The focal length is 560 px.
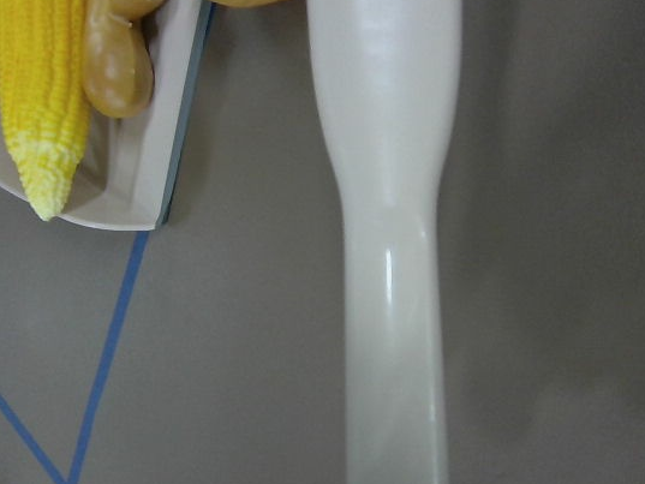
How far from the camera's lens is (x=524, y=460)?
0.195 metres

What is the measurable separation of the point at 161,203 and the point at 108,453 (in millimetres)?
164

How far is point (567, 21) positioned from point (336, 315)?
0.143 meters

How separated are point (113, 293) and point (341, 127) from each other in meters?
0.251

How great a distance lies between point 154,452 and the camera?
32.2cm

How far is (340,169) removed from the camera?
13.4 centimetres

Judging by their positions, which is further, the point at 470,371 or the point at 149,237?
the point at 149,237

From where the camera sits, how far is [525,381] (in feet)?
0.634

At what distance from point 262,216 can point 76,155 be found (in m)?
0.097

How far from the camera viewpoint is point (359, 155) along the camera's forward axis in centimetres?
12.8

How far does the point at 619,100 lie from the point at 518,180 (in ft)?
0.131

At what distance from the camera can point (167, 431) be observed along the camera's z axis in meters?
0.313

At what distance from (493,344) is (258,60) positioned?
0.164 metres

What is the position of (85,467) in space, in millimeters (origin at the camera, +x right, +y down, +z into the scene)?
(-151, 144, 364)

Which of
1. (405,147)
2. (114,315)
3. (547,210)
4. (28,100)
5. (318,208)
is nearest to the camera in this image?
(405,147)

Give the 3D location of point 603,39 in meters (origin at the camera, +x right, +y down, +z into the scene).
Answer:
(0.090, -0.065, 0.173)

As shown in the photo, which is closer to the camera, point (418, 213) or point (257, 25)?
point (418, 213)

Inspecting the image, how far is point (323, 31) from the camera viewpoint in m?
0.133

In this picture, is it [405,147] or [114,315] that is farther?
[114,315]

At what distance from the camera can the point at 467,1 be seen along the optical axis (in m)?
0.199

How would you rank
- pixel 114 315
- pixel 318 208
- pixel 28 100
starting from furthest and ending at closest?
pixel 114 315
pixel 28 100
pixel 318 208

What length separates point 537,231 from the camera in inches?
7.41

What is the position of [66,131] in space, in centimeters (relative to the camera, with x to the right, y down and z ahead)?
(-12.2, -5.3, 26.9)
